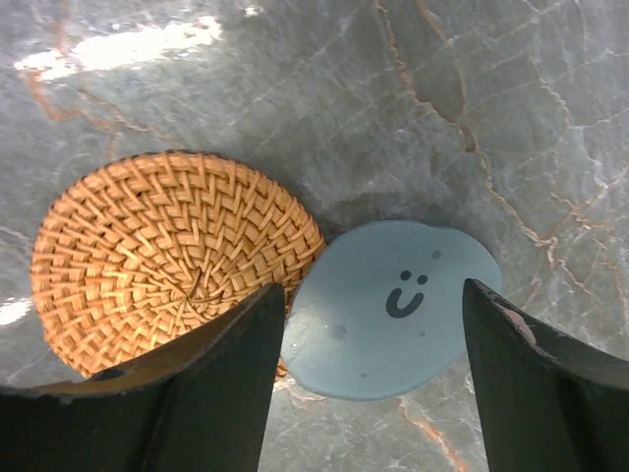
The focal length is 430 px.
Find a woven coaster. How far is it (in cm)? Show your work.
Position in the image: (175, 230)
Edge pixels: (32, 295), (294, 198)
Apparent span = √((294 − 32)² + (295 − 198)²) = 279 px
Actual span ≈ 8.8 cm
Depth = focal length × actual span ÷ apparent span = 430 × 8.8 ÷ 279 = 13.6 cm
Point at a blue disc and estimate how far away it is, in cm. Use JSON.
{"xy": [374, 341], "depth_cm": 16.9}
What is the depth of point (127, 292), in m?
0.137
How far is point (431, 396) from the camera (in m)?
0.196
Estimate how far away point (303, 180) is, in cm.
14.1
